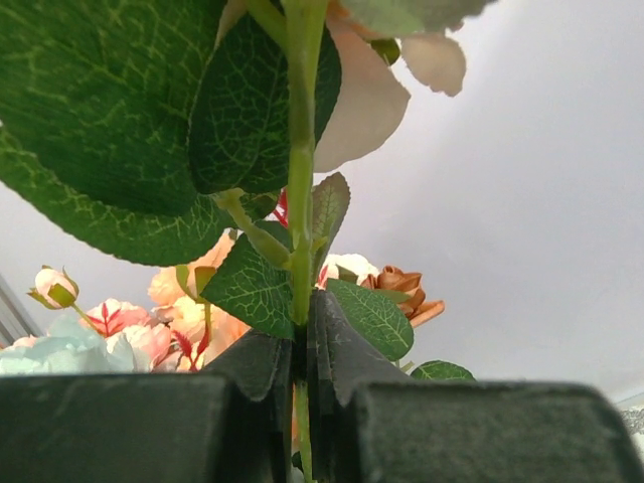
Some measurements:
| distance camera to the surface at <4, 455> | 2.9 centimeters |
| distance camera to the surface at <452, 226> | 50.9 centimeters |
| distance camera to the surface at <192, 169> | 7.7 centimeters |
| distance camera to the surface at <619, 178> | 50.6 centimeters |
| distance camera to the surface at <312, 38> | 7.5 centimeters |
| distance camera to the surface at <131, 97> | 6.5 centimeters |
